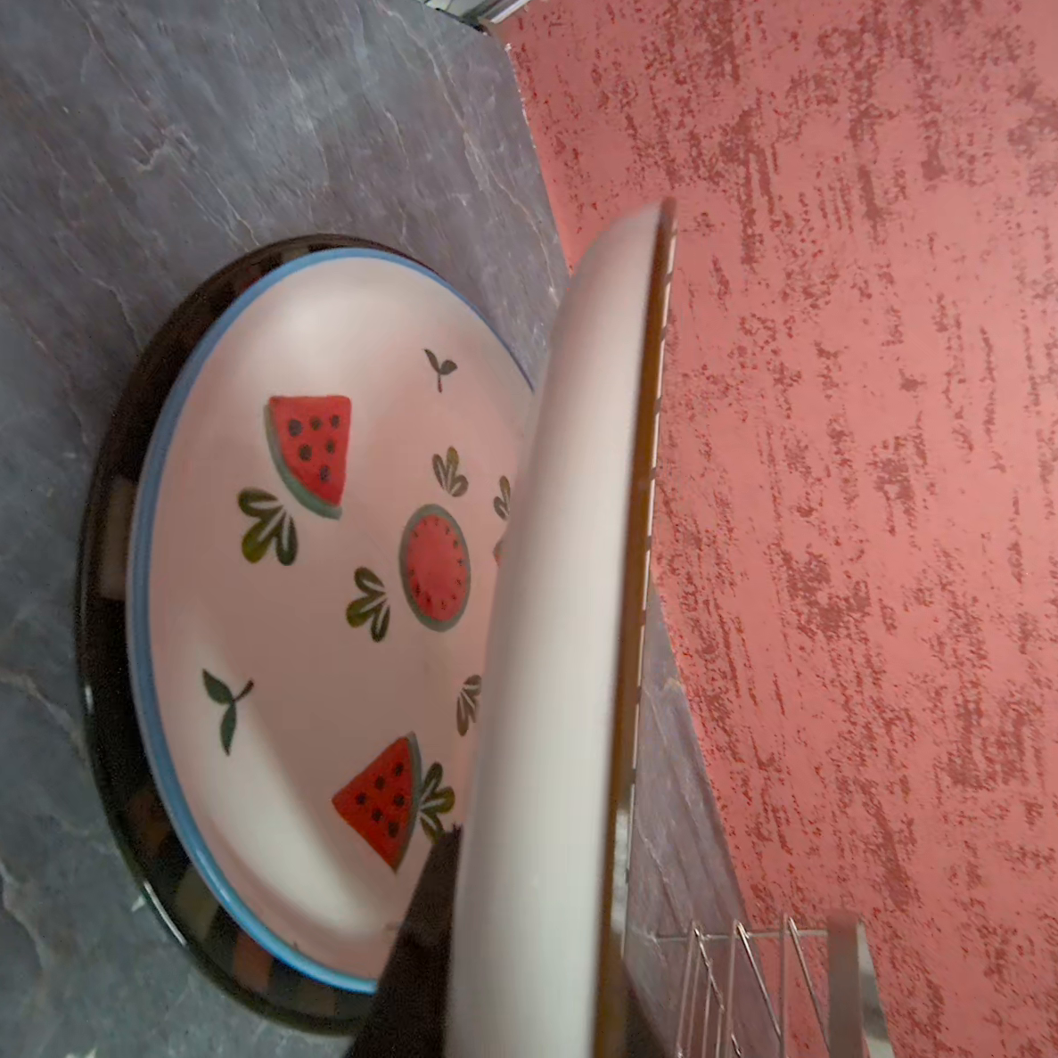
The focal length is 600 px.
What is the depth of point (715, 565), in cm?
47.3
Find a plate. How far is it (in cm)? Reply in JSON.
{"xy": [328, 476], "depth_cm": 17.5}
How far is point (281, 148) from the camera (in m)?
0.205
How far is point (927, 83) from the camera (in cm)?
32.0
